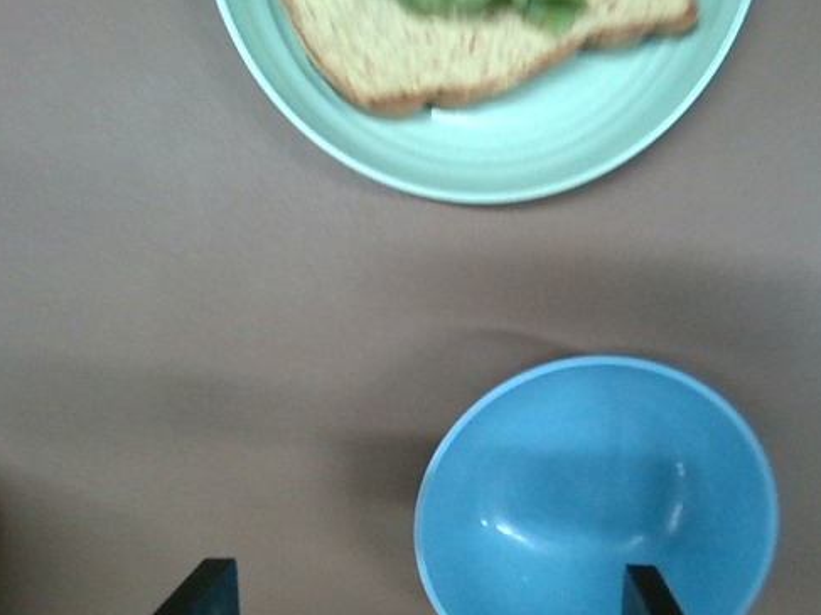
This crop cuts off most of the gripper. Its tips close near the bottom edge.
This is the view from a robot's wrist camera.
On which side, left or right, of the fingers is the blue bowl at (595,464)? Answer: right
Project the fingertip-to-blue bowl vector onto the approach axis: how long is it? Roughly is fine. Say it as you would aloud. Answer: twelve centimetres
